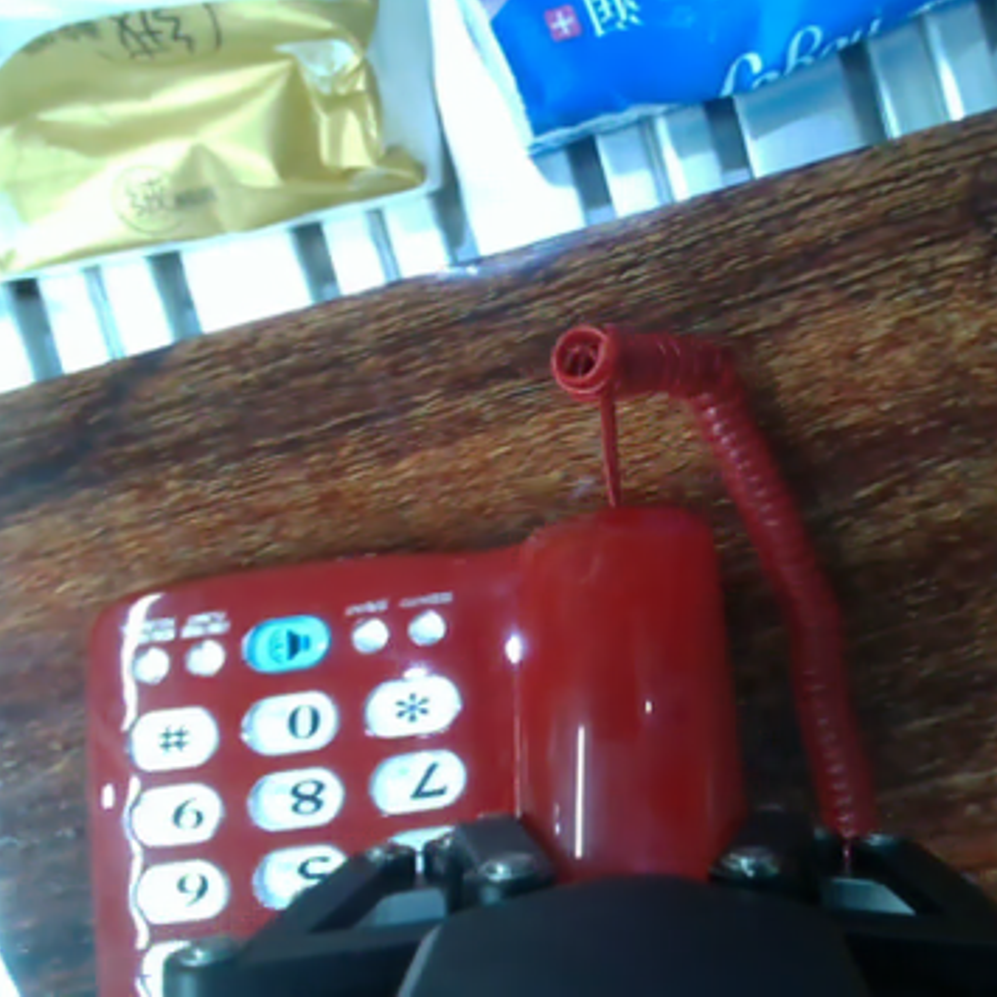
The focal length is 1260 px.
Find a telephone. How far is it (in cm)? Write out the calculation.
Location: (349, 703)
Edge pixels: (87, 721), (815, 565)
Span in pixels = sqrt((815 - 87)**2 + (721 - 565)**2) = 745 px
Actual span ~ 19.3 cm
Depth = focal length * actual span / span in pixels = 1260 * 19.3 / 745 = 32.6 cm
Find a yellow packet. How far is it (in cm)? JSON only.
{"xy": [175, 124], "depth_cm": 31.3}
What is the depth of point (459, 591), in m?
0.33
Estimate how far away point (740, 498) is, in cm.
34.5
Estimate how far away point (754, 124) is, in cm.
34.9
